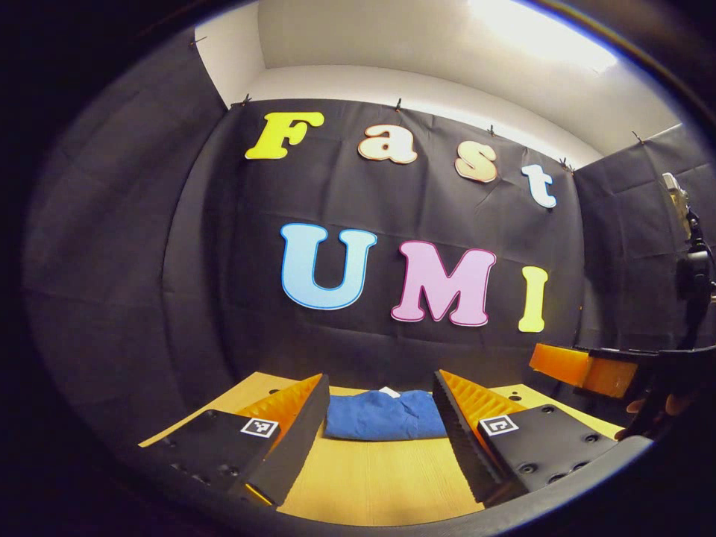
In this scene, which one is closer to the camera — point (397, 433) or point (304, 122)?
point (397, 433)

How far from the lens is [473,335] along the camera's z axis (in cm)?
71.9

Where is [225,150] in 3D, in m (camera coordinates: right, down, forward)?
(-0.555, -0.550, 0.756)

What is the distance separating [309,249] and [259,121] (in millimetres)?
720

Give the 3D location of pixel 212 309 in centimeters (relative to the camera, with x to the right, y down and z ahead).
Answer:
(-53.5, 16.5, 74.1)

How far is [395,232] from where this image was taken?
0.759 metres

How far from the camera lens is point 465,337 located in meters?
0.722

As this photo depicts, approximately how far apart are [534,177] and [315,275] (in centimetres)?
100.6

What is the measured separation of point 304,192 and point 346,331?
21.42 inches

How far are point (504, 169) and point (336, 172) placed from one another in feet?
2.254

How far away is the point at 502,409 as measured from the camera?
78 millimetres

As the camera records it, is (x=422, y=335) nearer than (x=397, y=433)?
No

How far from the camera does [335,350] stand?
73.5 centimetres

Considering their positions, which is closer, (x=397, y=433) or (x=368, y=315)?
(x=397, y=433)

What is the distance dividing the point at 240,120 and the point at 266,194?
498 millimetres

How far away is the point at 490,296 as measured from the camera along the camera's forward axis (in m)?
0.719

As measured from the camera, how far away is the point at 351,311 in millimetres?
743

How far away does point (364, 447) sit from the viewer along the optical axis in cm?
37.0

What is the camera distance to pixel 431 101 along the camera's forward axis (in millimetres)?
829

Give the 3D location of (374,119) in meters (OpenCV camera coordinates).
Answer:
(0.053, -0.690, 0.794)

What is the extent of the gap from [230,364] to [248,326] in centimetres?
20.7
